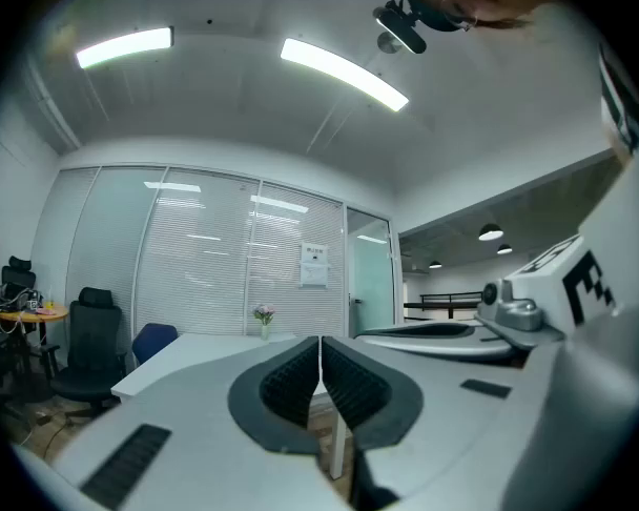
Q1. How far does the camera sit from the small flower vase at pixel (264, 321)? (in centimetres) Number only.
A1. 122.8

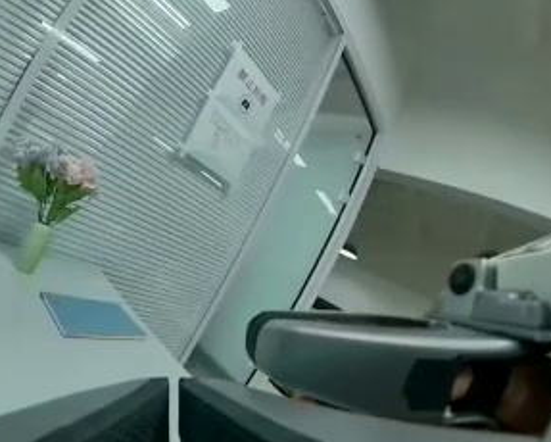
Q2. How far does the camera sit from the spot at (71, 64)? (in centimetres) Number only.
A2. 58.2

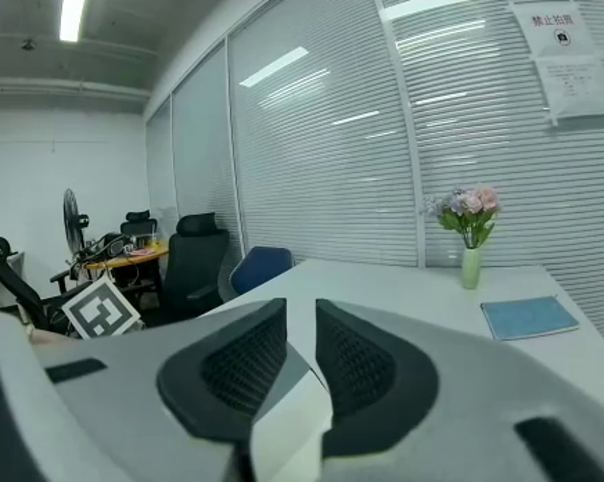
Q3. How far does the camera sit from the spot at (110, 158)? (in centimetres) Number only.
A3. 217.9

